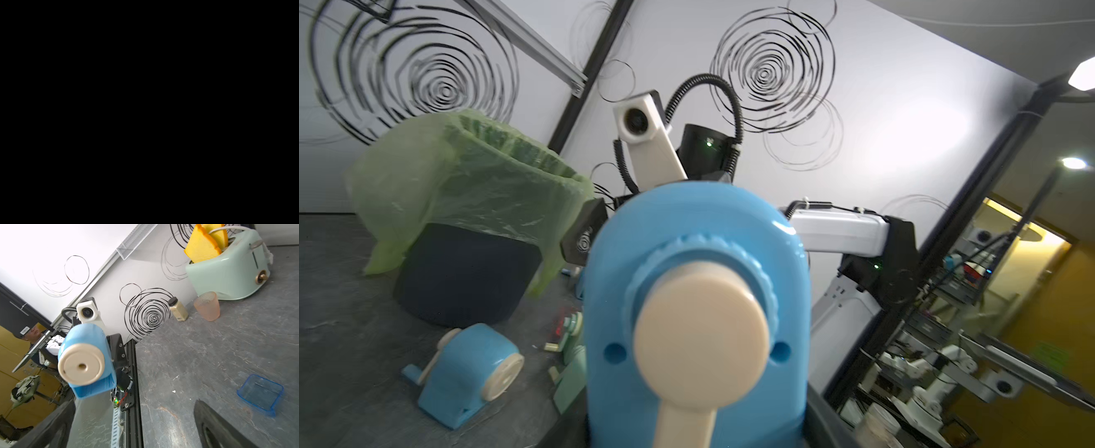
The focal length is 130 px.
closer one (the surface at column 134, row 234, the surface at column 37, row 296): the surface at column 134, row 234
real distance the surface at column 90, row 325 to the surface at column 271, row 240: 0.784 meters
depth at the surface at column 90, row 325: 0.167 meters
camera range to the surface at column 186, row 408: 0.354 meters
